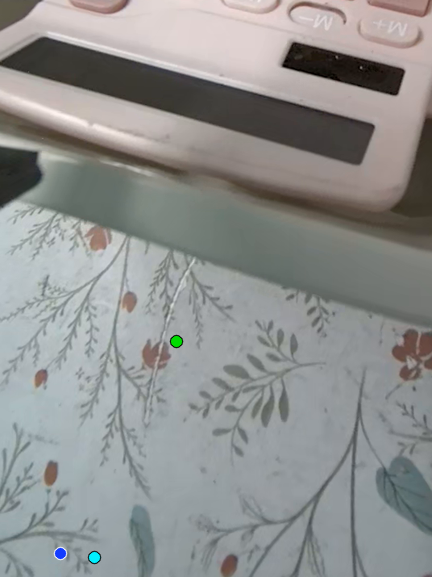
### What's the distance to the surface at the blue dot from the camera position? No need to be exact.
Roughly 288 mm

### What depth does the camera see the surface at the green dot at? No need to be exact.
Roughly 269 mm

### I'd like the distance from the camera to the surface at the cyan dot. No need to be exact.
Roughly 284 mm

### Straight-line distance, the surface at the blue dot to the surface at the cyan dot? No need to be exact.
Roughly 14 mm

